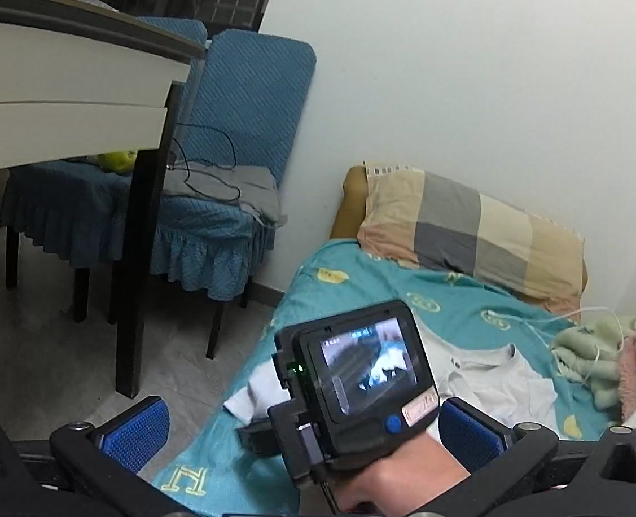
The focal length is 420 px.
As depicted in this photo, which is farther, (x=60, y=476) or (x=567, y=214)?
(x=567, y=214)

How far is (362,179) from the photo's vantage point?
123.1 cm

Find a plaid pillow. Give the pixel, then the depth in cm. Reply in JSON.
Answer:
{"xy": [469, 229], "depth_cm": 107.8}

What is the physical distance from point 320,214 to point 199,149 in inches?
17.89

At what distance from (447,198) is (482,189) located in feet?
0.76

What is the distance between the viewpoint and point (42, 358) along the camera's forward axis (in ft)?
2.90

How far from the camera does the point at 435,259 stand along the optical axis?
102.0cm

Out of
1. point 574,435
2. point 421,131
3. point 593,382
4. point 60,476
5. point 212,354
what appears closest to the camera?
point 60,476

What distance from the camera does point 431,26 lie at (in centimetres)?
118.3

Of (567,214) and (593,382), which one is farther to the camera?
(567,214)

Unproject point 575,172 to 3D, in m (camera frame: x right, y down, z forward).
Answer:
(0.863, -0.309, 1.209)

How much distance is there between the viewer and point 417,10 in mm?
1176

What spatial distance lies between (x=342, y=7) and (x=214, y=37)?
0.43m

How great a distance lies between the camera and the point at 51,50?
1.170 ft

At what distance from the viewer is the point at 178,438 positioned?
82.7 centimetres

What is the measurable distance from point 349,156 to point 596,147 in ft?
2.83

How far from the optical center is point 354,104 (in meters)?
1.30

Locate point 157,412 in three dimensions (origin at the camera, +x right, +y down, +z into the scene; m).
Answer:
(-0.049, 0.046, 0.116)
